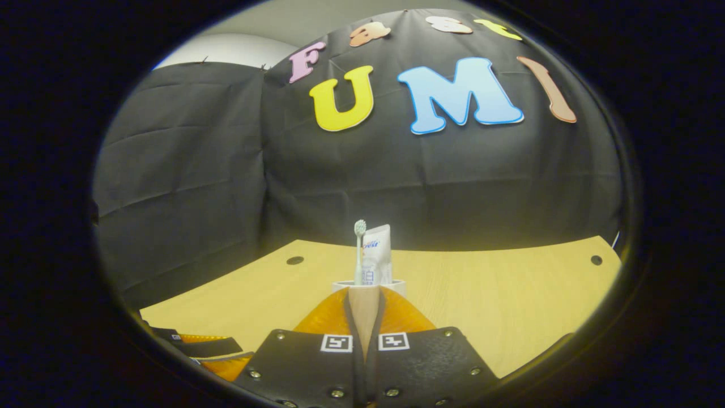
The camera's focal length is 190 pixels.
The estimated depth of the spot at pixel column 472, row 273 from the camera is 31.7 cm.
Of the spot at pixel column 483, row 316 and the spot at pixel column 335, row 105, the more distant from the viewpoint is the spot at pixel column 335, row 105.
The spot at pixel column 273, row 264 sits 47.6 cm from the camera.
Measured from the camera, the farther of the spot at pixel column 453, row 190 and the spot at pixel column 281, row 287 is the spot at pixel column 453, row 190.
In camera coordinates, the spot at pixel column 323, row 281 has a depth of 37.1 cm.
